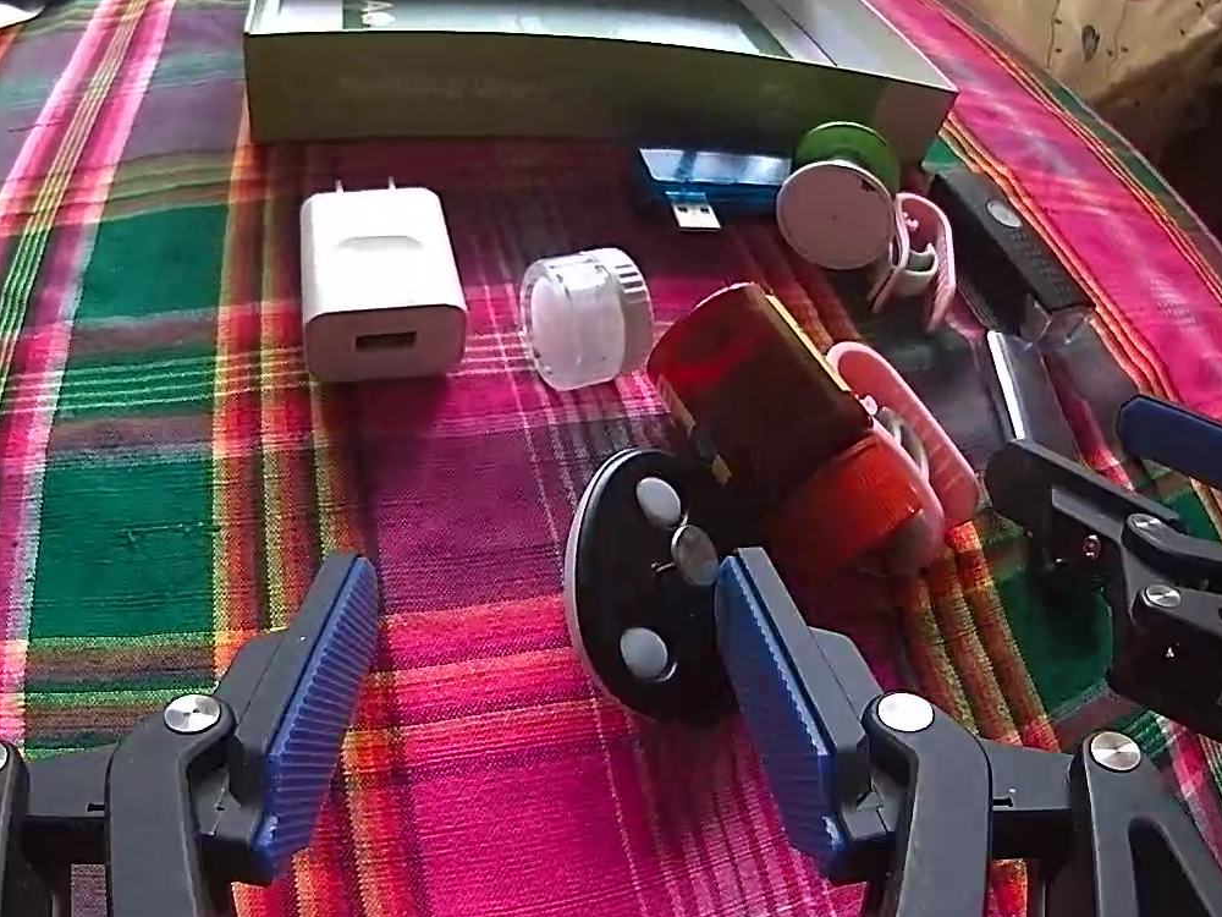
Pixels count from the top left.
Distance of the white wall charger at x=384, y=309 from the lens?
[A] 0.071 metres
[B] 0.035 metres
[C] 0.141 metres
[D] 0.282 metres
C
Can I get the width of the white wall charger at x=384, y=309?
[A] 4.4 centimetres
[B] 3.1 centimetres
B
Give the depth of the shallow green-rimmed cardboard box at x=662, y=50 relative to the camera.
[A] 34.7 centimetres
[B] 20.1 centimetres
B
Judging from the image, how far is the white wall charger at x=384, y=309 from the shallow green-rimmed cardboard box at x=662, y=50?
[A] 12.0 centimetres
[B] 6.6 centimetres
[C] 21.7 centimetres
A
